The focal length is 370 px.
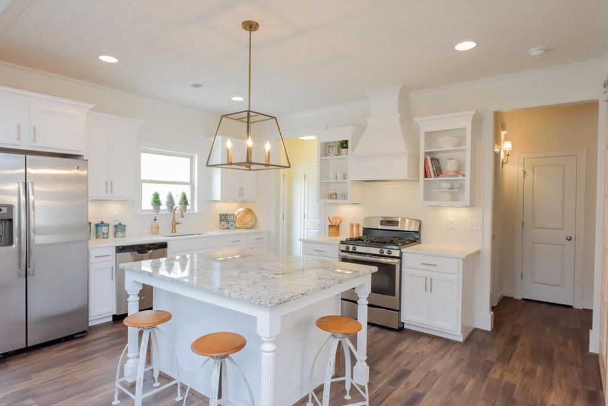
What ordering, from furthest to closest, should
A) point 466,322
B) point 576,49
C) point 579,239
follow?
point 579,239
point 466,322
point 576,49

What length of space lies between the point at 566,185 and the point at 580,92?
1827 mm

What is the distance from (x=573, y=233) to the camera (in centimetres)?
487

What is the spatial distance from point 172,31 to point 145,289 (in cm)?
295

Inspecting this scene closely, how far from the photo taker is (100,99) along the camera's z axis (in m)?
4.39

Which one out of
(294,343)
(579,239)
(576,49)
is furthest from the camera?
(579,239)

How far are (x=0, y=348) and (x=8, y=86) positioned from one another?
249 cm

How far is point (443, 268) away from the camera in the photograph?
12.3 feet

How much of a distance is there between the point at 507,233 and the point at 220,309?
4574mm

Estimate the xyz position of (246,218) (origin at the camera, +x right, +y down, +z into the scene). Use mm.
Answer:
(-949, 256, 6055)

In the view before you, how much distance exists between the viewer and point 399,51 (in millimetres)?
3221

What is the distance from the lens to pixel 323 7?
249cm

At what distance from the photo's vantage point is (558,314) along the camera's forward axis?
181 inches

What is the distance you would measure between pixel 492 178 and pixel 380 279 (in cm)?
166

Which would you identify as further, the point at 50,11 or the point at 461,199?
the point at 461,199

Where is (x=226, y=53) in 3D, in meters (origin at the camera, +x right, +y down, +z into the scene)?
(-0.70, -1.35, 3.32)

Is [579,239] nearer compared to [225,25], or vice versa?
[225,25]

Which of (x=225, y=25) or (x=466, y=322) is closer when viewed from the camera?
(x=225, y=25)

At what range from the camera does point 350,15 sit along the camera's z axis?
2.60 meters

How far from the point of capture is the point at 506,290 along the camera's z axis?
5422 millimetres

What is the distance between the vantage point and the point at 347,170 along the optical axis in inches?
194

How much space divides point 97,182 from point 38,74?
1.26 m

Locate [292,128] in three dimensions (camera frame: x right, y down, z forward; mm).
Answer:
(-179, -1156, 5648)
